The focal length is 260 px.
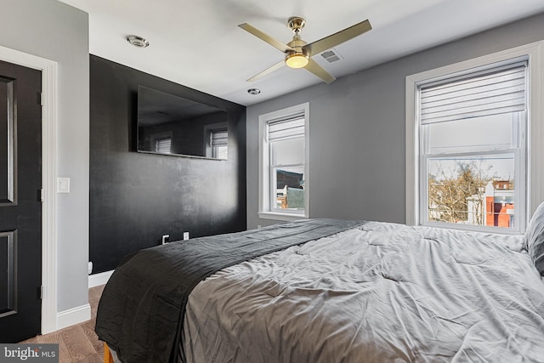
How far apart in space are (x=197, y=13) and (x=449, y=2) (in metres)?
2.05

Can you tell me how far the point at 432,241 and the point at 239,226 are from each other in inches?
136

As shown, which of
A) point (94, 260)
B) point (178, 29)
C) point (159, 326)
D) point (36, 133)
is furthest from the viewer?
point (94, 260)

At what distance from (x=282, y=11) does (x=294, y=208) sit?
2.77 meters

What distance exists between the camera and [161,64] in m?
3.11

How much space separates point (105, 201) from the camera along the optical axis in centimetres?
296

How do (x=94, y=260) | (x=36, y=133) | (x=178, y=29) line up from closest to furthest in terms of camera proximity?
(x=36, y=133) < (x=178, y=29) < (x=94, y=260)

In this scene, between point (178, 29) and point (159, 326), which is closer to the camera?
point (159, 326)

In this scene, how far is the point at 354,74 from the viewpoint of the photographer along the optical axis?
130 inches

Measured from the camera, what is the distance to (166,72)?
3338 millimetres

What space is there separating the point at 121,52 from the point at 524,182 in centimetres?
418

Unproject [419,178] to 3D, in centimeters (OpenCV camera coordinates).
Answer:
(163, -3, 286)

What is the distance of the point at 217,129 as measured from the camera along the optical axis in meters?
4.14

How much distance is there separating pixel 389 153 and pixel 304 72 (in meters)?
1.47

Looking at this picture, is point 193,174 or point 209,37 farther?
point 193,174

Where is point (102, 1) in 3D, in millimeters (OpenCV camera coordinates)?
(-1354, -1439, 2068)

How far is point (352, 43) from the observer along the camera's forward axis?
2.66 metres

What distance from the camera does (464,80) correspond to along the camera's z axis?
2607 mm

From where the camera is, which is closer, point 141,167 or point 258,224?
point 141,167

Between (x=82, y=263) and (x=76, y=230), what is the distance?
280 mm

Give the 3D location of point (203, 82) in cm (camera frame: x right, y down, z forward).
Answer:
(-97, -140, 369)

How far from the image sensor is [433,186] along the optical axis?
2.84 metres

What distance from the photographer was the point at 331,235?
5.98 feet
